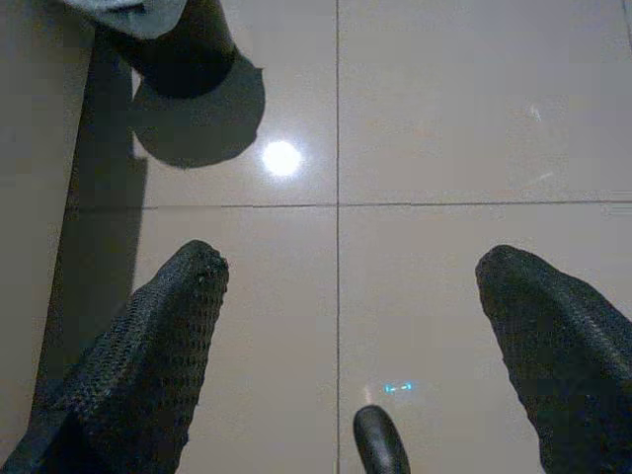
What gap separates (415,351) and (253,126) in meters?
0.536

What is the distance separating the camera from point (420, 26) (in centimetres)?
83.8

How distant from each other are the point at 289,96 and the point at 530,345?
0.811 meters

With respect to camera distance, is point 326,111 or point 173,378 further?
point 326,111

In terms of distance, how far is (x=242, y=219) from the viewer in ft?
2.550

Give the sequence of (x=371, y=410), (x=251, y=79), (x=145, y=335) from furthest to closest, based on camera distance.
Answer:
(x=251, y=79)
(x=371, y=410)
(x=145, y=335)

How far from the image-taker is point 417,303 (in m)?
0.699

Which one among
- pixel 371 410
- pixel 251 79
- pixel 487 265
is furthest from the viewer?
pixel 251 79

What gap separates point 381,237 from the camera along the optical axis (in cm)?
73.7

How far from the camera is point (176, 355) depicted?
77mm

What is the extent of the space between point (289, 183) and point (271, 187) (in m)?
0.037

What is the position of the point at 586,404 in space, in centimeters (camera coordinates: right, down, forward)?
(4.4, 2.8, 6.6)

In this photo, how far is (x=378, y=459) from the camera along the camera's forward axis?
0.609 metres

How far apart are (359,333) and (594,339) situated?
650 mm

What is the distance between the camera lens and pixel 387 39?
834 millimetres

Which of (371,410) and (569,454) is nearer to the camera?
(569,454)

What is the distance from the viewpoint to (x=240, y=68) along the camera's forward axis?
867 millimetres

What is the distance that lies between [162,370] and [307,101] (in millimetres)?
803

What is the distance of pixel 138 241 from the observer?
2.644 ft

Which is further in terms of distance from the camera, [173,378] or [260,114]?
[260,114]

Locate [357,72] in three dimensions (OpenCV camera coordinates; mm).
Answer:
(79, -335, 822)

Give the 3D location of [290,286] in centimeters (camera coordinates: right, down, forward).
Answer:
(-5.1, 9.2, 73.3)

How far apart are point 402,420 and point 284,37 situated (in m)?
0.777
